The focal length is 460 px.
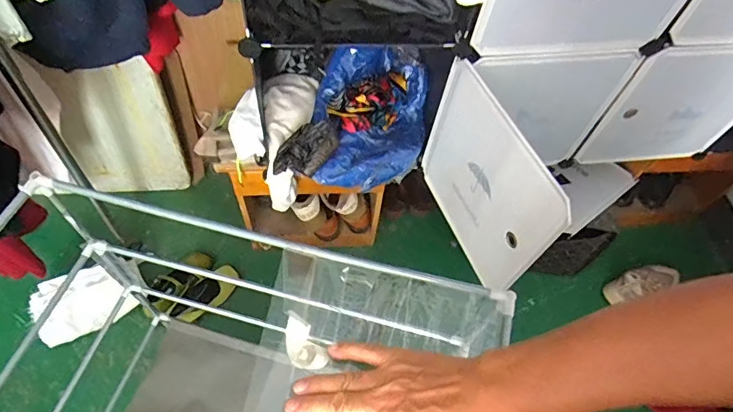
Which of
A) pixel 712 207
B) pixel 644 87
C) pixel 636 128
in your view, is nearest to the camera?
pixel 644 87

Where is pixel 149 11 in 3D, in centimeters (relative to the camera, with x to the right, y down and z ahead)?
(-49.6, -44.3, 105.3)

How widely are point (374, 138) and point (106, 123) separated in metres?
0.90

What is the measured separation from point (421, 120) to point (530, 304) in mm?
802

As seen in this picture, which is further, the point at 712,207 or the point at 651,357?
the point at 712,207

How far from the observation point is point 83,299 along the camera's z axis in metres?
1.30

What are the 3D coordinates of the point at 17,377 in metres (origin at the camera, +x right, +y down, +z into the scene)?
(-0.953, 0.468, 1.258)

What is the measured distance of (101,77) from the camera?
1.29 metres

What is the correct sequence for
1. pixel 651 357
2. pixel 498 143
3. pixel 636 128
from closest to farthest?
pixel 651 357 → pixel 498 143 → pixel 636 128

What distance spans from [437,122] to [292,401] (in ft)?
2.21

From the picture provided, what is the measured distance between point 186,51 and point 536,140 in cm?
103.3

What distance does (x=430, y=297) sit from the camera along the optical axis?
507 mm

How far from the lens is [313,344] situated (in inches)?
31.69

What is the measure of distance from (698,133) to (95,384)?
5.550 ft

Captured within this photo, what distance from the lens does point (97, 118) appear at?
1.40 meters

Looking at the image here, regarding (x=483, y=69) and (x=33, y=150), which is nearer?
(x=483, y=69)

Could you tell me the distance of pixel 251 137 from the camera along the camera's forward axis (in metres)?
1.03

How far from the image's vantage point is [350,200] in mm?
1362

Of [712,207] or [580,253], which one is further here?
[712,207]

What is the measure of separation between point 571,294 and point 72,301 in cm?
152.0

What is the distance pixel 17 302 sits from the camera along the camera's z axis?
1.43 m

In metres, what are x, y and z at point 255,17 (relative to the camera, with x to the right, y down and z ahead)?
(-0.176, -0.297, 0.727)

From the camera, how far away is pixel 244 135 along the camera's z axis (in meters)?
1.03
